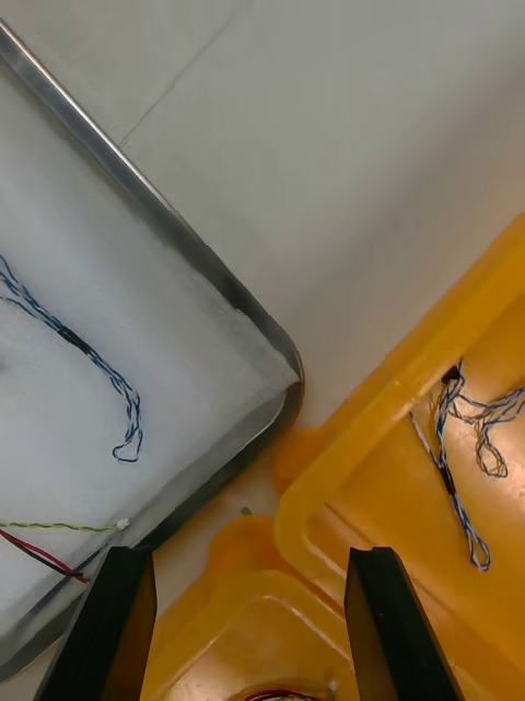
Prompt: Where along the depth axis is point x=299, y=526, counting from the camera in mm? Just the number.
Response: 191

Prompt: Where along the depth axis is point x=295, y=296, counting from the camera in mm? Just the number.
Response: 247

Prompt: Where along the depth axis is point x=271, y=569, counting from the camera in mm? Just the number.
Response: 194

Prompt: Where along the depth axis is point x=464, y=323, counting from the camera in mm? Just the number.
Response: 185

Prompt: Where along the depth axis is point x=164, y=33, counting from the camera in mm? Just the number.
Response: 224

Prompt: Where along the depth axis is point x=478, y=321, counting from the camera in mm? Just the number.
Response: 186

